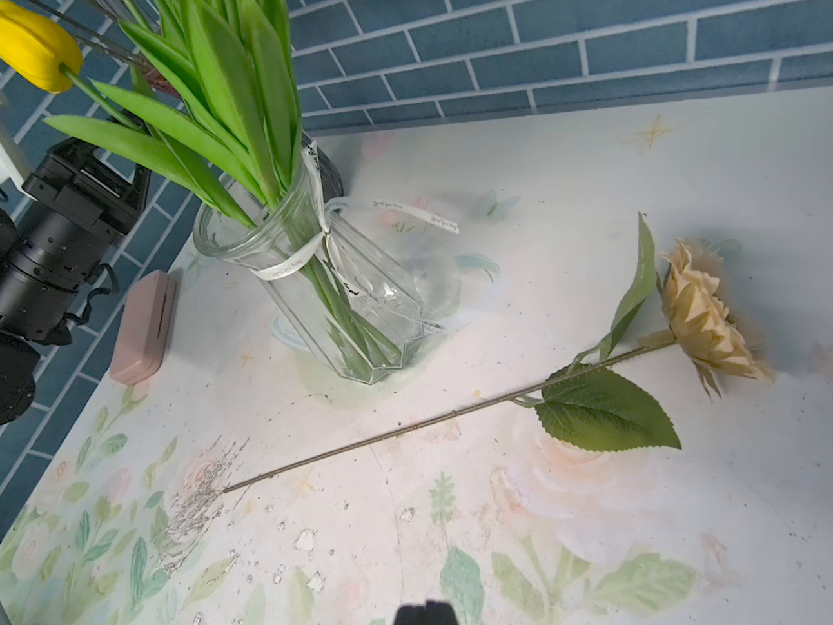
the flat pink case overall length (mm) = 162
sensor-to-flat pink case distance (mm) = 597
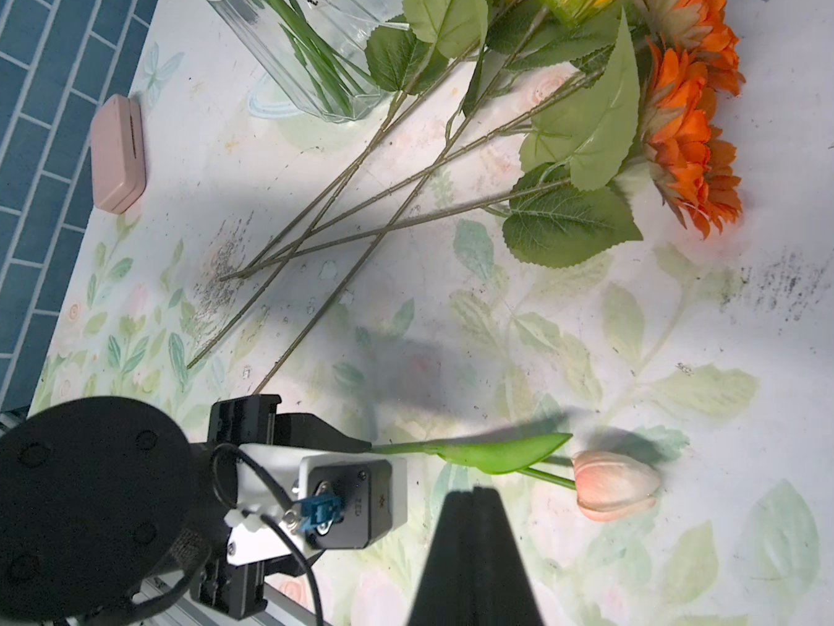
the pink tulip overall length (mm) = 49
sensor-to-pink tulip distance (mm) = 230
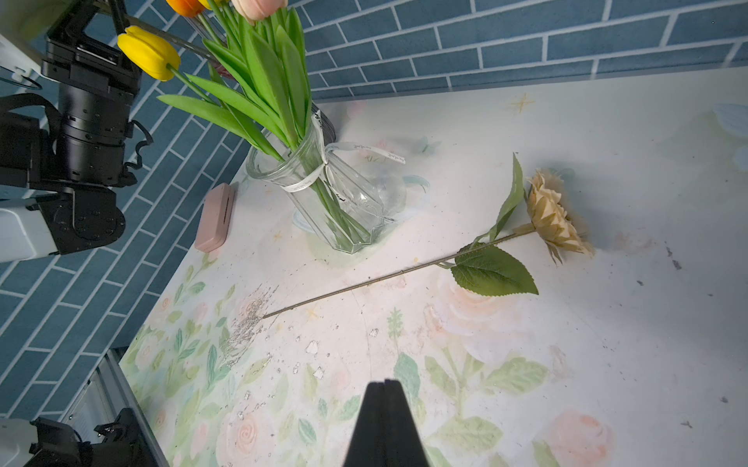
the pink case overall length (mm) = 165
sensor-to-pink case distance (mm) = 594
